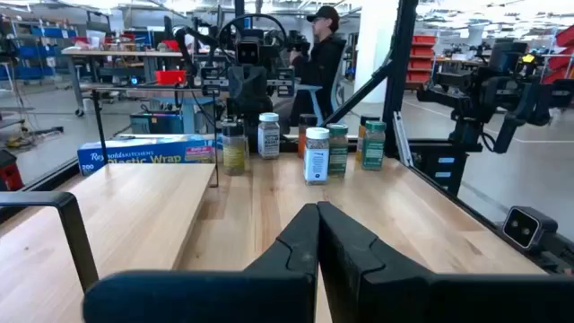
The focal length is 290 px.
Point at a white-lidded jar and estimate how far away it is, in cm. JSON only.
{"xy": [316, 161], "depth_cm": 56.5}
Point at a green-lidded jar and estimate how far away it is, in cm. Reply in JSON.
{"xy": [337, 129], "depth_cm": 59.4}
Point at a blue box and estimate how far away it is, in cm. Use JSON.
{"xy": [138, 148], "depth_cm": 60.8}
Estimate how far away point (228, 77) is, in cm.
56.3
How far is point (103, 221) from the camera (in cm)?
35.5
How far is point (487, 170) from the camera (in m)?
2.574
